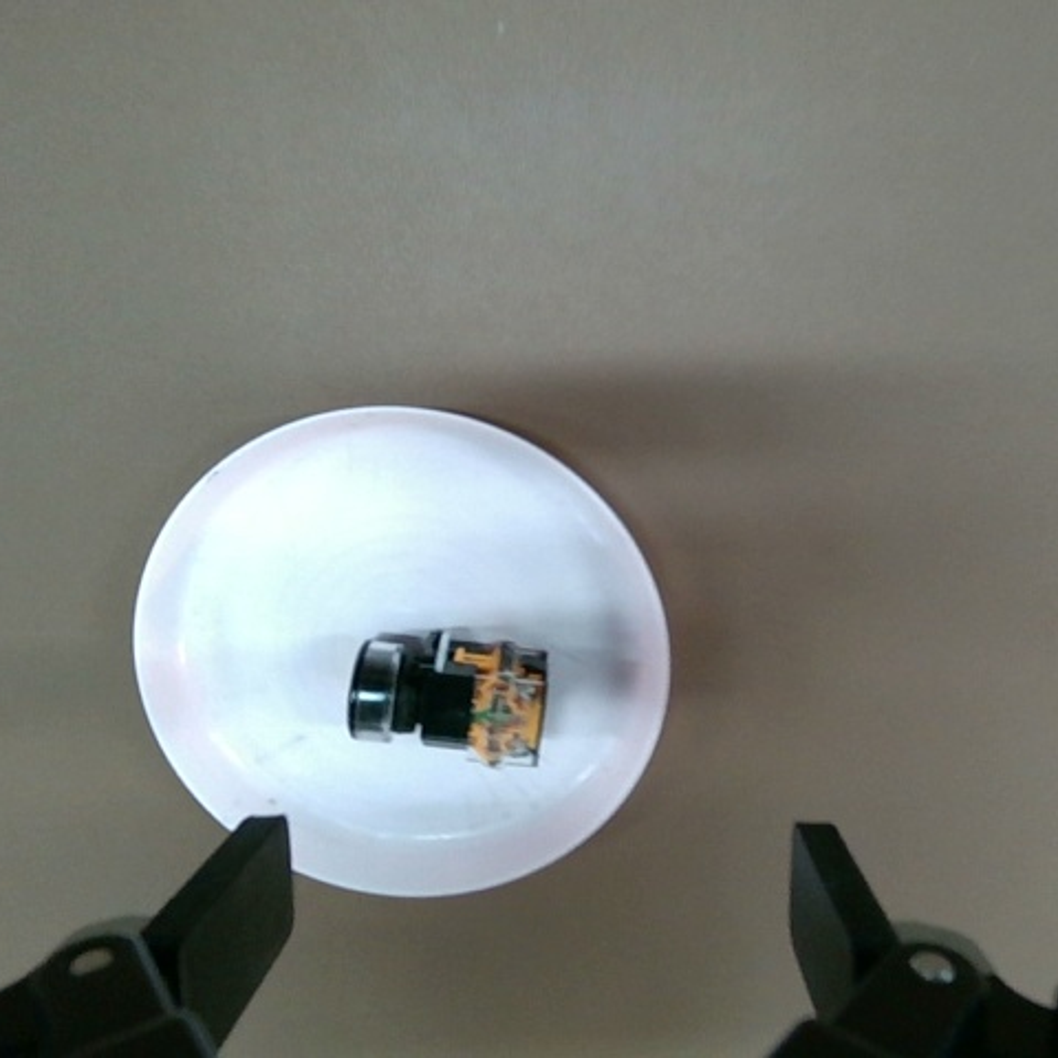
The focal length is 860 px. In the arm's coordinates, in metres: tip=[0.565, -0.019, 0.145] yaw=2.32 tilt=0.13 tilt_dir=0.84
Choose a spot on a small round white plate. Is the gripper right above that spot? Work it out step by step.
Small round white plate: at (267, 574)
Spot straight below the gripper: (566, 598)
Gap right in the picture ≈ -0.107 m
Gap up in the picture ≈ 0.010 m
Picture right, in the arm's axes = (cos(yaw), sin(yaw)) = (cos(2.32), sin(2.32)) = (-0.681, 0.732)
Picture up, in the arm's axes = (-sin(yaw), cos(yaw)) = (-0.732, -0.681)
Move = gap right × picture right + gap up × picture up = -0.107 × (-0.681, 0.732) + 0.010 × (-0.732, -0.681) = (0.066, -0.085) m
Target = tip + move = (0.565, -0.019) + (0.066, -0.085) = (0.631, -0.104) m
Distance to move = √(0.066² + (-0.085)²) = 0.108 m
Lined up (within 0.02 m)? 0.108 ≥ 0.02, so no
